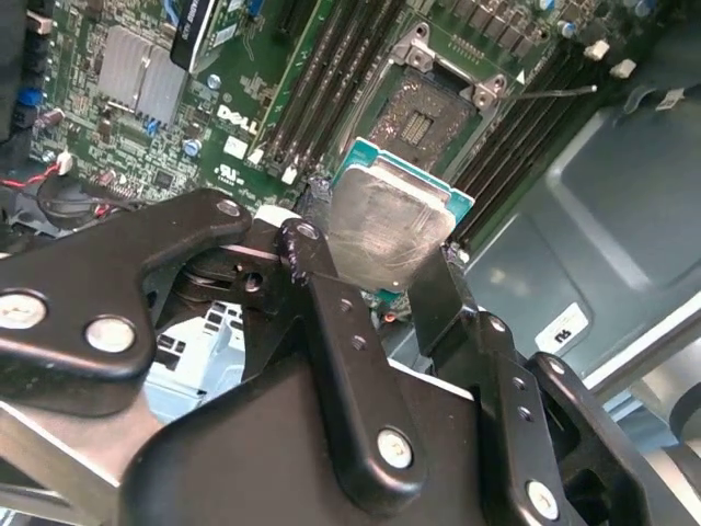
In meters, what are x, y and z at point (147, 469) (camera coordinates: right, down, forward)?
(-0.024, 0.025, 0.051)

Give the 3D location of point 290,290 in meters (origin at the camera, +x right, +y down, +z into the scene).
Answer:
(-0.013, 0.007, 0.095)

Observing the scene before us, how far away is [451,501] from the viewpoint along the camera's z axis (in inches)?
2.60

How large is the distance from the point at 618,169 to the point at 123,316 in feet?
0.85

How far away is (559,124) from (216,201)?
9.62 inches

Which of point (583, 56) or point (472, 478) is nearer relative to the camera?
point (472, 478)

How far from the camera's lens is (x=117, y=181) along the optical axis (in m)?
0.30

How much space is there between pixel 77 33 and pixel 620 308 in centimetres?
32.1

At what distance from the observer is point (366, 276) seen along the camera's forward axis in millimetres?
157

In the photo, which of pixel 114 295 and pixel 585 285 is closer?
pixel 114 295

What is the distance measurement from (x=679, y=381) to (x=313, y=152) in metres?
0.31

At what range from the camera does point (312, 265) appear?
98mm

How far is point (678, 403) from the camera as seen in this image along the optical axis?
314 millimetres

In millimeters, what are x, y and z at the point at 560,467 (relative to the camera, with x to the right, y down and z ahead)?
(48, 47, 98)

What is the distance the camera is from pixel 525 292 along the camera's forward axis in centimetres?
26.1

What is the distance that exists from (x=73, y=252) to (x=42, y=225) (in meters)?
0.29

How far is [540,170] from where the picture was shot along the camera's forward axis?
28.7cm

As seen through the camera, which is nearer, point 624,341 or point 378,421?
point 378,421

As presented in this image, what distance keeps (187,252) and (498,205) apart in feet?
0.84

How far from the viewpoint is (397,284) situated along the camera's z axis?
0.522 ft

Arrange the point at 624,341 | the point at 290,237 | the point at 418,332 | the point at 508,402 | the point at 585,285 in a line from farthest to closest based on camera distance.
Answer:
the point at 585,285, the point at 624,341, the point at 418,332, the point at 290,237, the point at 508,402

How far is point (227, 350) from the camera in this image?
27.5 cm

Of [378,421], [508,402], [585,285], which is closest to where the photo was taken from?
[378,421]
